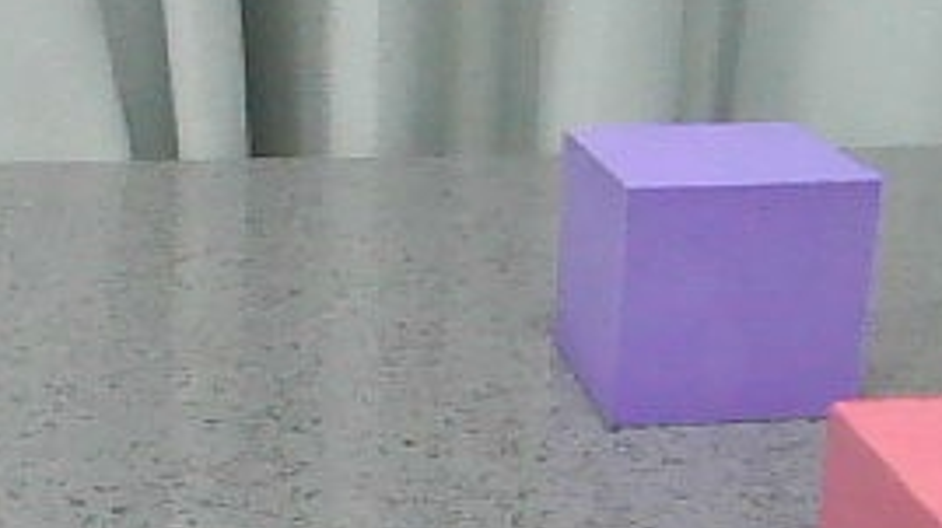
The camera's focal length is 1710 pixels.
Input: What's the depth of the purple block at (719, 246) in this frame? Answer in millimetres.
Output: 396
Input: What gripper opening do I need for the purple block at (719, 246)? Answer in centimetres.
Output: 7.9
